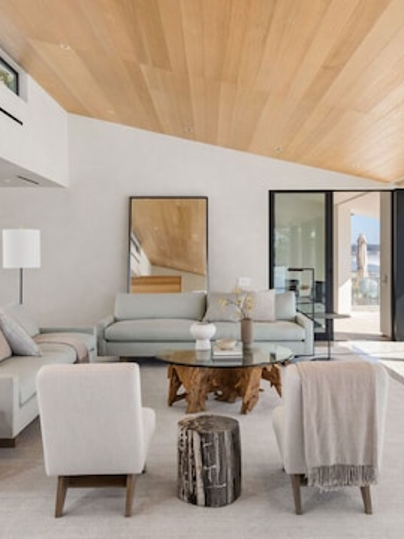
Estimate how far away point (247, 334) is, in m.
4.980
